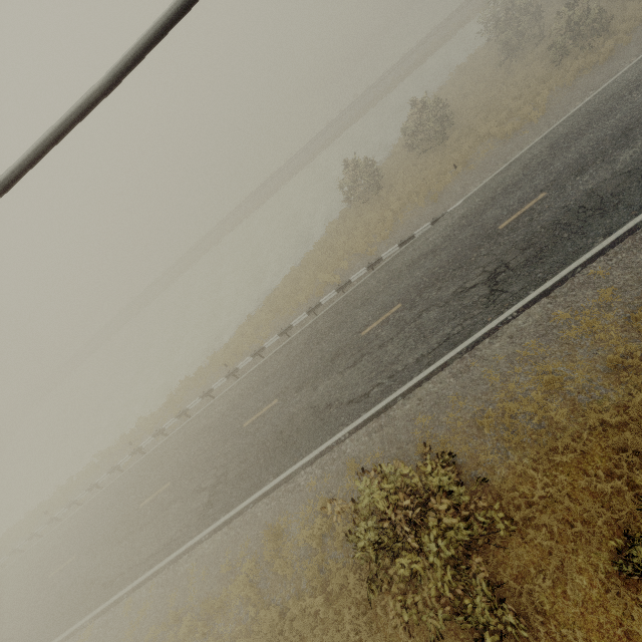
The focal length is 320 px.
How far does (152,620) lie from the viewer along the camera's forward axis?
12.5 m

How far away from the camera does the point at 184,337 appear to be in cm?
3039

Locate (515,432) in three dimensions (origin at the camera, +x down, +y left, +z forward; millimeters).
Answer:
(3152, -5471, 9047)

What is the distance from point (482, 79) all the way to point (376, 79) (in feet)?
77.3

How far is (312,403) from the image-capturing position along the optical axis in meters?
14.0

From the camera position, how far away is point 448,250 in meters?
14.7

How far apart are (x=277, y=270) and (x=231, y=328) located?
238 inches

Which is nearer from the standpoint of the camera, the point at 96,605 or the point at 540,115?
the point at 96,605

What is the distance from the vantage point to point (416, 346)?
12602 mm

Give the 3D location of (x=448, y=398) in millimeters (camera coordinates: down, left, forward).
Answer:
(2617, -4305, 10805)

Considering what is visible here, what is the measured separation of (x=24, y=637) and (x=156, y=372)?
56.3 ft

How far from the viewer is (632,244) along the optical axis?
404 inches

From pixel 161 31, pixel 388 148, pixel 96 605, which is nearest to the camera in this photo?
pixel 161 31

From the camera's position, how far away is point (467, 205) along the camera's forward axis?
15969 millimetres

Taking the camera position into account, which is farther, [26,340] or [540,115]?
[26,340]

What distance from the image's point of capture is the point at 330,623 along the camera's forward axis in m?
9.12

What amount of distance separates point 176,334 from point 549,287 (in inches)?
1222

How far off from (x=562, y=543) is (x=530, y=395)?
3602 mm

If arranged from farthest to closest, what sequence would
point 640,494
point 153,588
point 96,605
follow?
point 96,605 → point 153,588 → point 640,494

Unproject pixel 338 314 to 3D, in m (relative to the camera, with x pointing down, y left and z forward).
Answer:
(-0.34, -0.92, 16.84)

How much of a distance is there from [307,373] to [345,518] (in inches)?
254

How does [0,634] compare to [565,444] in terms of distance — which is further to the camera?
[0,634]

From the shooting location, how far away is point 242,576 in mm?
10773
